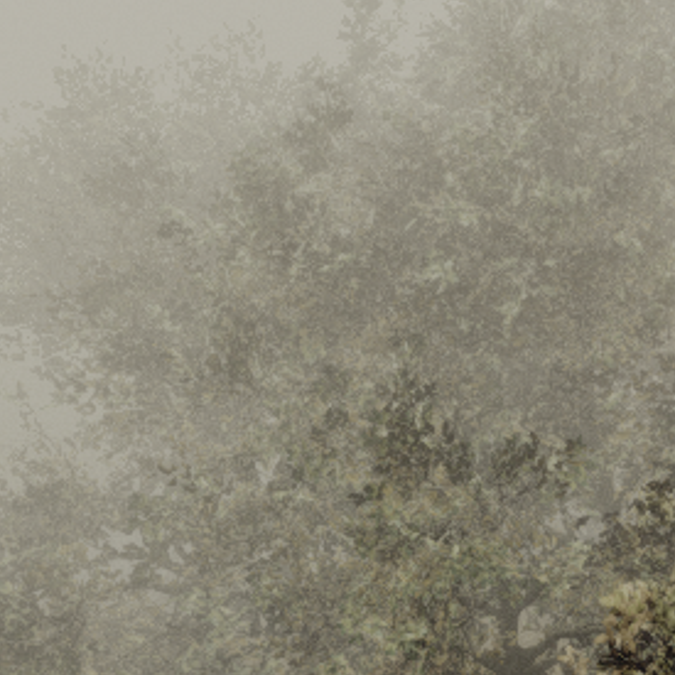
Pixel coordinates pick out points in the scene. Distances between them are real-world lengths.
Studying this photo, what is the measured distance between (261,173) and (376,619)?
6781mm

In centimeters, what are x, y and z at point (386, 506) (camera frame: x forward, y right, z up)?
(822, 57, -173)

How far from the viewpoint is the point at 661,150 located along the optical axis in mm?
12475

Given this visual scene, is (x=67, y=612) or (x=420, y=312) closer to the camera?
(x=420, y=312)

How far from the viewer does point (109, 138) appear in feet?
63.4

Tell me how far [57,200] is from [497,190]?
41.2 ft

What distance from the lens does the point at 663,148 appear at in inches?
488

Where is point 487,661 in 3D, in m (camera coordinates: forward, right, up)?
(12.19, 2.41, -5.02)

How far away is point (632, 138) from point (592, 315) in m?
2.70

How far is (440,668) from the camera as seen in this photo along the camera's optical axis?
11.8 meters

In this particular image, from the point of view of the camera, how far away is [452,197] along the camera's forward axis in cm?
1169

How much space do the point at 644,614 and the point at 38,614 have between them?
14.0 m

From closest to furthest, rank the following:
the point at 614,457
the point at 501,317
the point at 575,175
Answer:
the point at 575,175, the point at 501,317, the point at 614,457

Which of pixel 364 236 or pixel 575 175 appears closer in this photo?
pixel 575 175

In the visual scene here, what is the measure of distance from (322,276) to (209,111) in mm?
9915

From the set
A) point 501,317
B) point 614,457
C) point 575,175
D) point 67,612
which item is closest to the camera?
point 575,175

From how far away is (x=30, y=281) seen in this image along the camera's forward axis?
2460 centimetres

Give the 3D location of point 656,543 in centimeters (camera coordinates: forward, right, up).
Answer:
(983, 420, -266)

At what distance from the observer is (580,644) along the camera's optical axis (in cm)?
1228

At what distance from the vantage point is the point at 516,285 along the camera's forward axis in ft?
36.3

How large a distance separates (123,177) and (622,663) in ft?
43.7

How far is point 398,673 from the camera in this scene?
11835 mm

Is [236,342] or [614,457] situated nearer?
[236,342]
